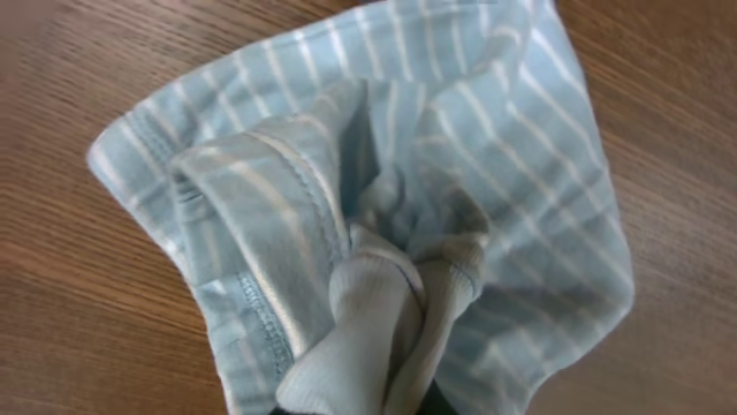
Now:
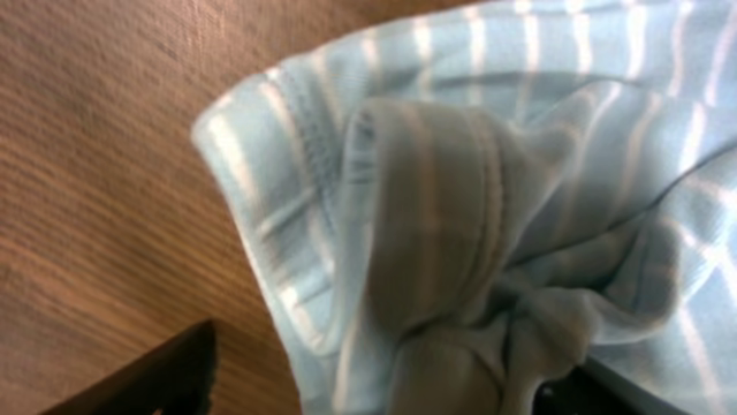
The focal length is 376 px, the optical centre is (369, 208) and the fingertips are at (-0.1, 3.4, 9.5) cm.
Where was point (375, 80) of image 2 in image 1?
[189, 105]
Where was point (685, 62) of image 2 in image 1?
[380, 57]
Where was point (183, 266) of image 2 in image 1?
[113, 237]
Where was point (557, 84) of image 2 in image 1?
[306, 85]
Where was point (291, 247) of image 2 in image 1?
[163, 215]
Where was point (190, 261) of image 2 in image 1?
[116, 232]
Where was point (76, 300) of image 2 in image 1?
[49, 272]
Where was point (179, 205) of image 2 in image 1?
[102, 197]
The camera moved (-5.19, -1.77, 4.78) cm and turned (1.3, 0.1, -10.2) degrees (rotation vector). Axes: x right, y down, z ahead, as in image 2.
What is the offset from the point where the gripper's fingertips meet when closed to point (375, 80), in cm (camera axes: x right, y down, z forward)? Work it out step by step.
Match in image 1: (189, 105)
Lens distortion: small
Corrected for the turn = (189, 105) rotated by (-1.3, -0.1, 10.2) degrees = (210, 84)
Disparity in x = 210 − 375 = -165 px
Pixels from centre = 210 − 369 = -159 px
Depth = (focal length × move right − pixels from centre × move ahead) ÷ disparity = (376 × (-5.19) − (-159) × 4.78) ÷ (-165) = (-1951.44 − (-760.02)) ÷ (-165) = -1191.42 ÷ (-165) = 7.2 cm
Right of the camera = (x − centre x) × depth ÷ focal length = (375 − 369) × 7.2 ÷ 376 = 0.1 cm
Down from the camera = (y − centre y) × depth ÷ focal length = (80 − 208) × 7.2 ÷ 376 = -2.5 cm
From the fingertips = (right, down, depth) − fingertips = (0.1, -2.5, 7.2) − (-0.1, 3.4, 9.5) = (0.2, -5.9, -2.3) cm
Is that point where the fingertips would close? no
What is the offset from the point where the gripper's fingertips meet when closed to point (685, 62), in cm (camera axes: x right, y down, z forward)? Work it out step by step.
Match in image 1: (380, 57)
Lens distortion: small
Corrected for the turn = (380, 57) rotated by (-1.3, -0.1, 10.2) degrees = (405, 71)
Disparity in x = 405 − 685 = -280 px
Pixels from centre = 405 − 369 = 36 px
Depth = (focal length × move right − pixels from centre × move ahead) ÷ disparity = (376 × (-5.19) − 36 × 4.78) ÷ (-280) = (-1951.44 − 172.08) ÷ (-280) = -2123.52 ÷ (-280) = 7.6 cm
Right of the camera ≈ 6.5 cm
Down from the camera ≈ -3.0 cm
From the fingertips = (right, down, depth) − fingertips = (6.5, -3.0, 7.6) − (-0.1, 3.4, 9.5) = (6.6, -6.4, -1.9) cm
Is that point where the fingertips would close? no
